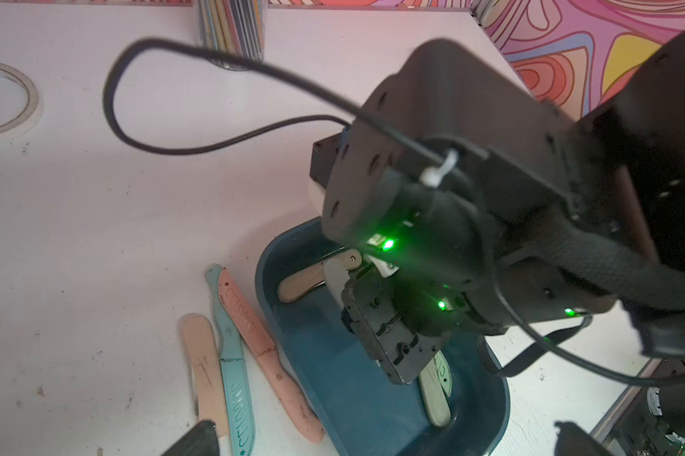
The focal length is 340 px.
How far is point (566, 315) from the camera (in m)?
0.139
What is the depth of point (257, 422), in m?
0.284
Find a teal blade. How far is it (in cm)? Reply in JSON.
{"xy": [230, 357], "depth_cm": 29.0}
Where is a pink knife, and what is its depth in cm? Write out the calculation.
Pixel: (237, 307)
Edges: (220, 276), (319, 441)
Size in the image = √((319 - 220)² + (441 - 276)²) = 192 px
Real size ≈ 16.5 cm
Distance = focal length × real size / size in the image = 340 × 16.5 / 192 = 29.2 cm
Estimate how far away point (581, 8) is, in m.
0.643
